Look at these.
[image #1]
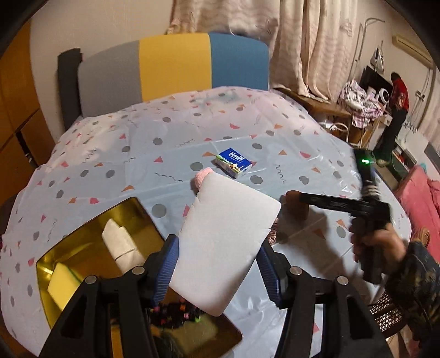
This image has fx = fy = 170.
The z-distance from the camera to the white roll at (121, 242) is 231 mm.
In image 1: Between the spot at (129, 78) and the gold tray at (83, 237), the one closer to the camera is the gold tray at (83, 237).
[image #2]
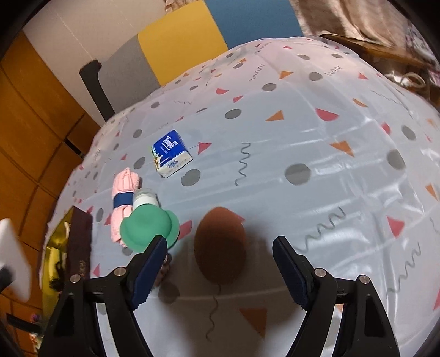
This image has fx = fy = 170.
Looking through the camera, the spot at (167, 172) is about 241 mm away.
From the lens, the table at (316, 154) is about 174 mm away.
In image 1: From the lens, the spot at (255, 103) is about 602 mm away.
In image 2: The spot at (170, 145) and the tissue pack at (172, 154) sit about 22 mm from each other.
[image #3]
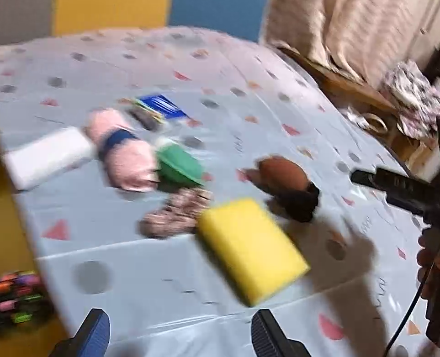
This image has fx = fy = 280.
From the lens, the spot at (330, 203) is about 399 mm away.
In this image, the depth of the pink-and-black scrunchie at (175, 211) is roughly 270 mm.
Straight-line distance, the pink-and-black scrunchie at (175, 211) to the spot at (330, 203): 246 mm.
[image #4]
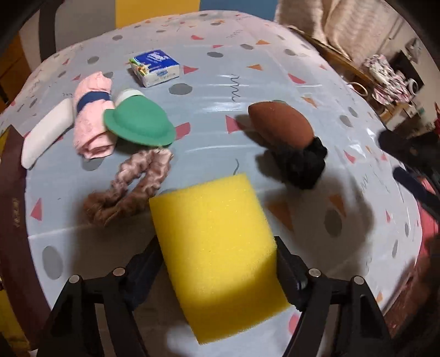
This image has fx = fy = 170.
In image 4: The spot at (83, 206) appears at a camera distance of 98 mm.
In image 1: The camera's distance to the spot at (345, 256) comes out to 263 mm.
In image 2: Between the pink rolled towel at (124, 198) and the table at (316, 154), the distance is 259 mm.
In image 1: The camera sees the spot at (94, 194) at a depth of 322 mm.
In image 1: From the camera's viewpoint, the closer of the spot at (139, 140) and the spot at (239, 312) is the spot at (239, 312).
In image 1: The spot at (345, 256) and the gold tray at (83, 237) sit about 524 mm from each other.
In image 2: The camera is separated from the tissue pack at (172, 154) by 233 mm.
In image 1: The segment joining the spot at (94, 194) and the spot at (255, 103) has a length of 637 mm.
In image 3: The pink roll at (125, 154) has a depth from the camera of 282 mm.
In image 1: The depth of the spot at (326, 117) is 932 mm.
